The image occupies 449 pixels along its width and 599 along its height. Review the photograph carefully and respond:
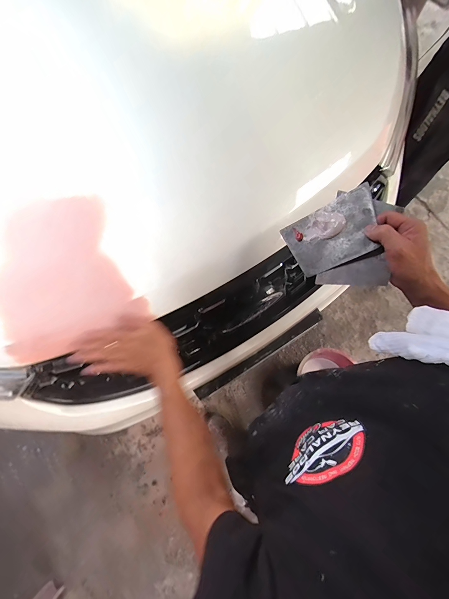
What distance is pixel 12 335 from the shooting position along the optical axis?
0.462 metres

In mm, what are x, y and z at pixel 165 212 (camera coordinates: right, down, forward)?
(-270, -399, 1284)

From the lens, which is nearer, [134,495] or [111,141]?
[111,141]

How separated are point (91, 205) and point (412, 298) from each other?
20.81 inches

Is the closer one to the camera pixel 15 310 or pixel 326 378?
pixel 326 378

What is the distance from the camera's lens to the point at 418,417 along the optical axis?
0.233 m

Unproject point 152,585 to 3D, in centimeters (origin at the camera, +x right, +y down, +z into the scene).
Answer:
(-29.4, 117.1, 114.0)

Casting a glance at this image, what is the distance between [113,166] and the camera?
3.680 ft

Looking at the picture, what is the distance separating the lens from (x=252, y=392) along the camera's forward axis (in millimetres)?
1364

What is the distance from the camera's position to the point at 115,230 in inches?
49.96

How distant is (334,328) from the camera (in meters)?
1.457

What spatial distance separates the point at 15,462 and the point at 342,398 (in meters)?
1.577

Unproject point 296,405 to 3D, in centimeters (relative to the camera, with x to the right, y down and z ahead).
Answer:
(10.3, 15.2, 39.8)

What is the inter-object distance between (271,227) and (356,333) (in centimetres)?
71.4

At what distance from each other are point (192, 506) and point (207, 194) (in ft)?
3.753

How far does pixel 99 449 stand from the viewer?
1265 millimetres

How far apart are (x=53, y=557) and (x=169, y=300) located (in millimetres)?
1387

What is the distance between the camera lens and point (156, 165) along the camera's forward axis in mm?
1148

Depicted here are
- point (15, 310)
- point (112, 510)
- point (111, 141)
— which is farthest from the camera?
point (112, 510)

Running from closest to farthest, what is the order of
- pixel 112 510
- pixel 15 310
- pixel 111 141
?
pixel 15 310, pixel 111 141, pixel 112 510

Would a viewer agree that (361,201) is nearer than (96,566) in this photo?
Yes

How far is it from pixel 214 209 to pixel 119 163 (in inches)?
17.10

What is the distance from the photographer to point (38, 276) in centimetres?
46.2
